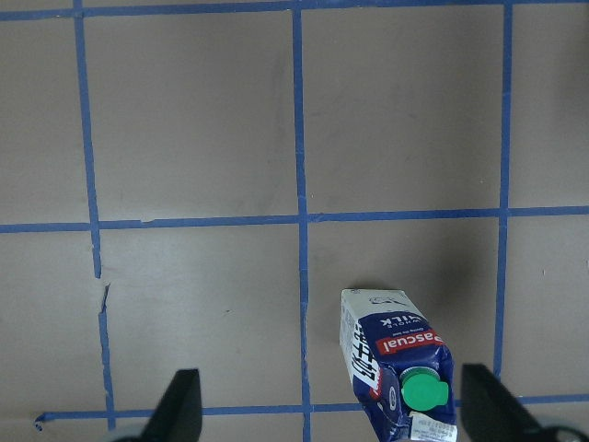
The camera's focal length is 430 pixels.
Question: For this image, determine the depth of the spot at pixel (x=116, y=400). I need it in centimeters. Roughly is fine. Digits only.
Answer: 53

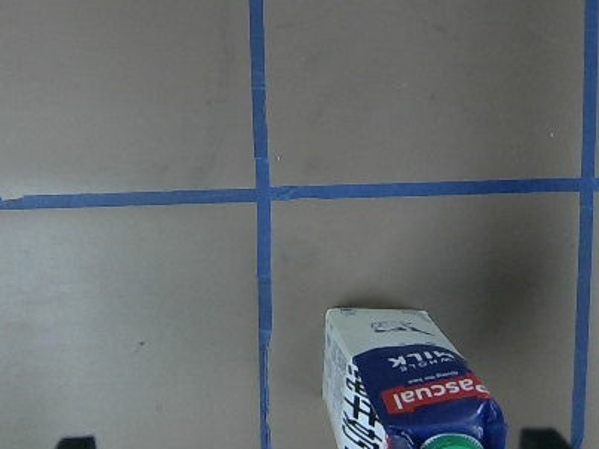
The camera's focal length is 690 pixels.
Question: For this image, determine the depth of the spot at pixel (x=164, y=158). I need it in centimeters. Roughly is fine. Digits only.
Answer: 49

